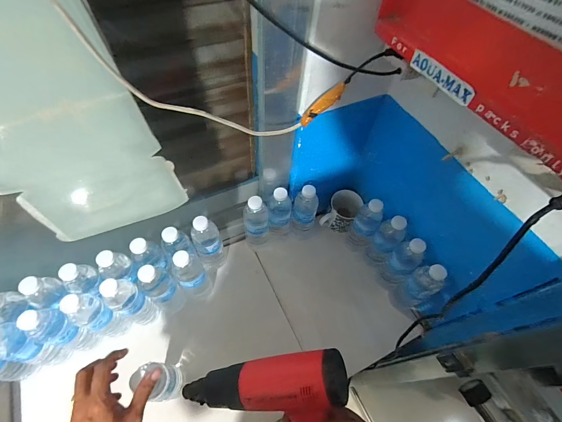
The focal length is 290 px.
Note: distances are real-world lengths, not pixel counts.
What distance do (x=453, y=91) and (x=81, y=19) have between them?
0.39 metres

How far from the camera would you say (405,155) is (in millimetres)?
590

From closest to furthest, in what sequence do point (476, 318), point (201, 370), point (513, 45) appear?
point (513, 45), point (476, 318), point (201, 370)

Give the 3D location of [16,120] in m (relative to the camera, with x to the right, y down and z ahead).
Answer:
(-0.317, -0.108, 0.342)

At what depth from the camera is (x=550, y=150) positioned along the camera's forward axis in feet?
0.80

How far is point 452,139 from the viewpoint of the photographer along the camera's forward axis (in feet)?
1.56

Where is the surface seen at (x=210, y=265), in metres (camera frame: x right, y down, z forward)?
(-0.184, 0.143, 0.749)

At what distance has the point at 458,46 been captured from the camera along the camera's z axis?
30.4 cm

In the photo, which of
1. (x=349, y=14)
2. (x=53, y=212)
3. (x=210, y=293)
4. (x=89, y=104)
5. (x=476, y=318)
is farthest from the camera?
(x=210, y=293)

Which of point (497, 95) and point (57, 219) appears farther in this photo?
point (57, 219)

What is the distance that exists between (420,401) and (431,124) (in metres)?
1.38

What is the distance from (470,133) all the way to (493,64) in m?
0.19

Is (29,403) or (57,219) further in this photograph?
(29,403)

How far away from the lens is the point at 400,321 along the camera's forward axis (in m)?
0.73

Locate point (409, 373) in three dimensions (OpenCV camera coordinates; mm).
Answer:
(558, 704, 1239)

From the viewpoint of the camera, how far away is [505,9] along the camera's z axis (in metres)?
0.26

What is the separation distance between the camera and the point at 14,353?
1.652 ft

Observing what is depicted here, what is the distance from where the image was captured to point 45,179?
0.42 meters

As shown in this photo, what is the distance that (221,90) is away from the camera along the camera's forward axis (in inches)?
29.03

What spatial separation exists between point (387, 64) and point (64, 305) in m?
0.67

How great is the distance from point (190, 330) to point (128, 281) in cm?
19.5

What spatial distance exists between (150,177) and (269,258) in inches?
14.89

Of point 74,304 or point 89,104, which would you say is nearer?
point 89,104
